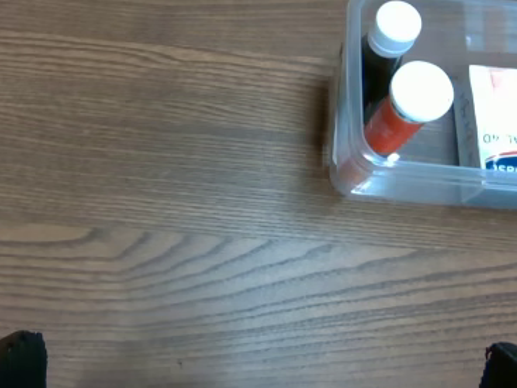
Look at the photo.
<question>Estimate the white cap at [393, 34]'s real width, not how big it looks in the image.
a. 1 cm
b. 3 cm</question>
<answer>b</answer>
